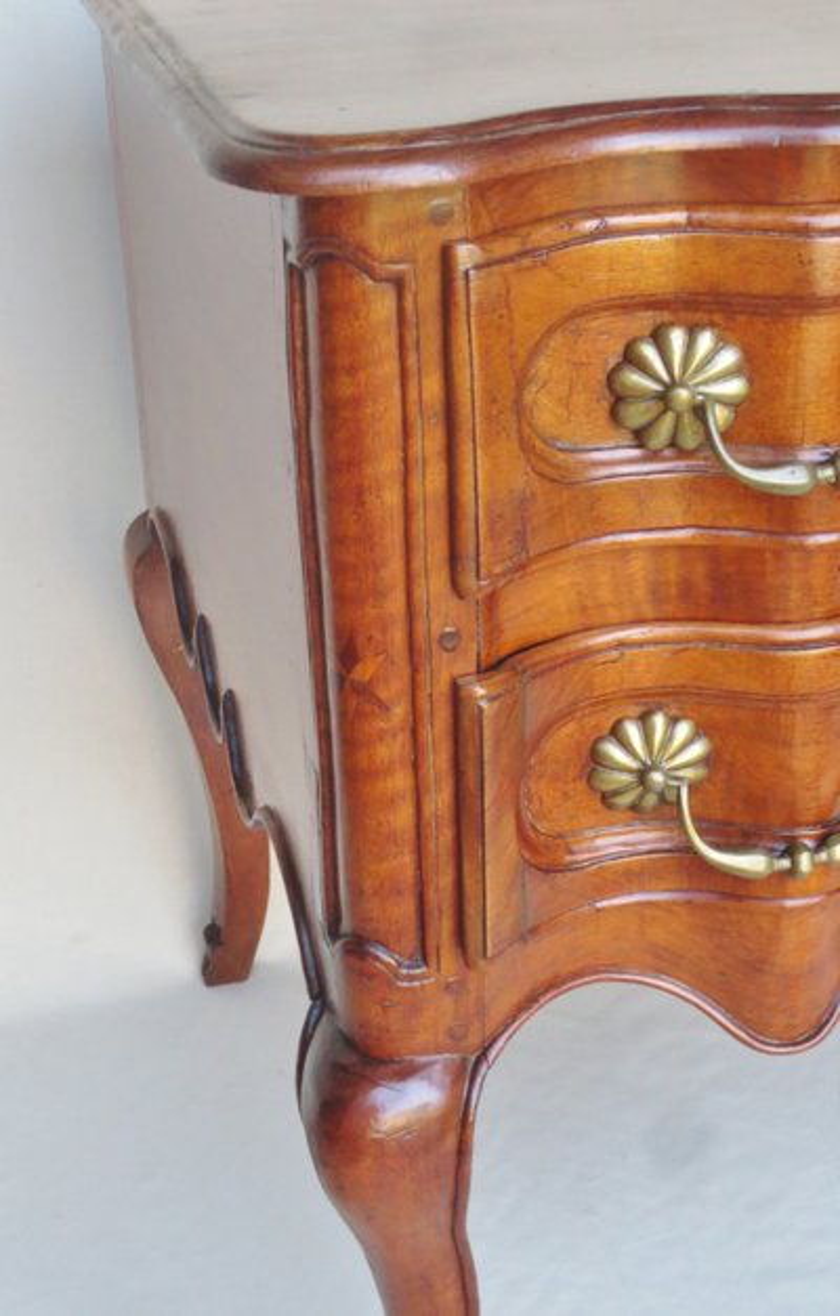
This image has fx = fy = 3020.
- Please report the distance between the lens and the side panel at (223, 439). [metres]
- 1.212 metres
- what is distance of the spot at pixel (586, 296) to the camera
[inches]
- 41.1 inches
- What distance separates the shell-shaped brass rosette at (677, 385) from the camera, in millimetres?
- 1052 millimetres
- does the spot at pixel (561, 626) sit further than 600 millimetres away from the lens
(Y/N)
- Y
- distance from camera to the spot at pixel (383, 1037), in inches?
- 45.0 inches
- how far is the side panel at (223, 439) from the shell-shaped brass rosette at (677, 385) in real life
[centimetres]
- 23.2 centimetres
